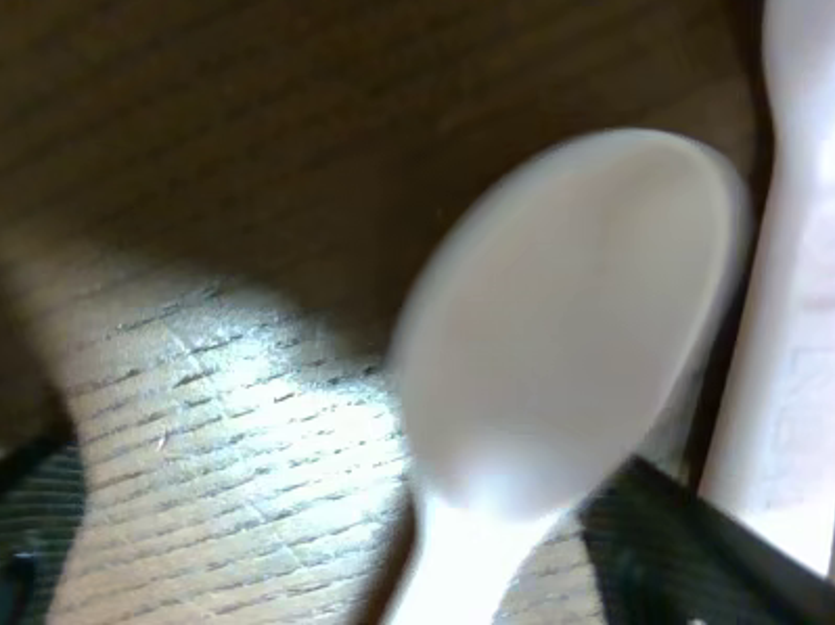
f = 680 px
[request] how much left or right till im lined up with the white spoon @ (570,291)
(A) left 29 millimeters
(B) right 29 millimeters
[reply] B
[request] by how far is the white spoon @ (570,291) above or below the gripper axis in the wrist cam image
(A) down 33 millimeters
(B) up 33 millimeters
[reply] B
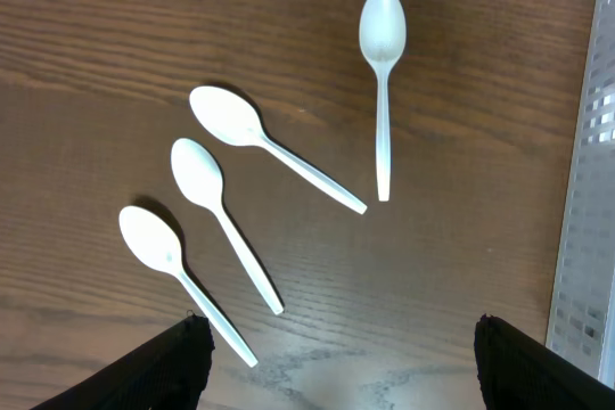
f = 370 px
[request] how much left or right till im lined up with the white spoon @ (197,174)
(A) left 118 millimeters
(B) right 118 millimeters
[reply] A
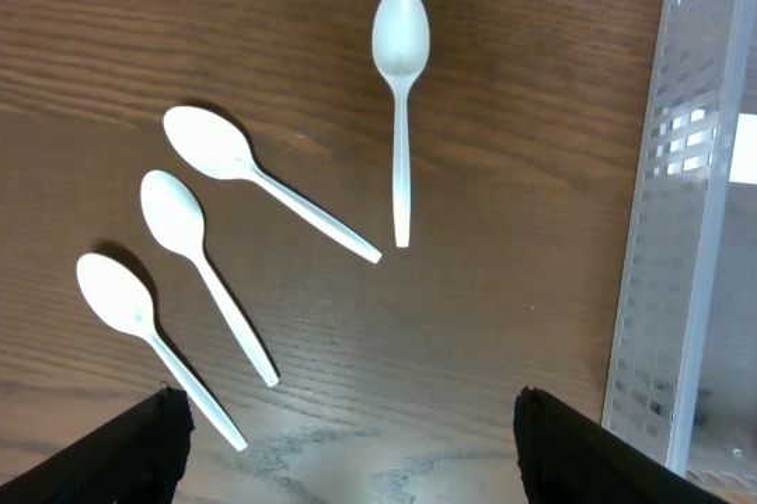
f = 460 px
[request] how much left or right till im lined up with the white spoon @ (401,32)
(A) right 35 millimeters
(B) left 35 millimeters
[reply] A
